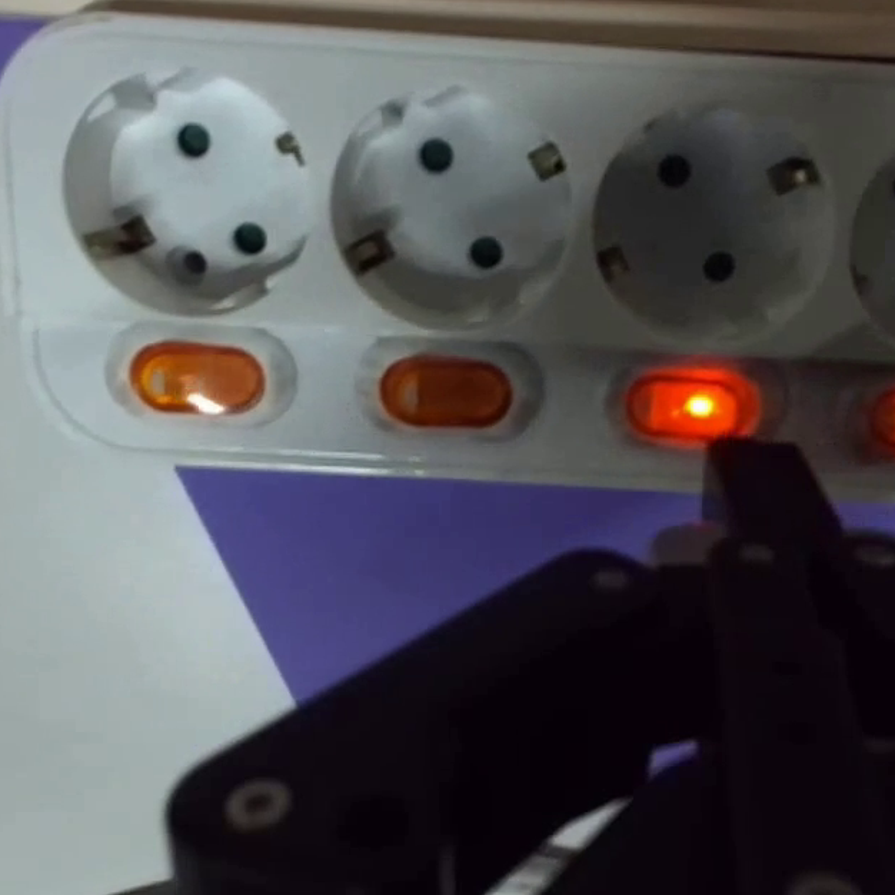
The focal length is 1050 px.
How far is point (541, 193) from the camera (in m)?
0.18
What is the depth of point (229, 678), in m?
0.23
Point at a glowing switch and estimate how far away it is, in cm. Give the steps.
Position in the image: (692, 405)
Endpoints: (626, 406), (759, 406)
Size in the image = 759 - 626 = 133 px
Physical size ~ 2.3 cm
Depth = focal length * physical size / size in the image = 1050 * 2.3 / 133 = 18.2 cm
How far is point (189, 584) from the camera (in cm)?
22.7
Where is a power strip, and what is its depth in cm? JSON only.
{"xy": [841, 339], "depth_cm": 17.6}
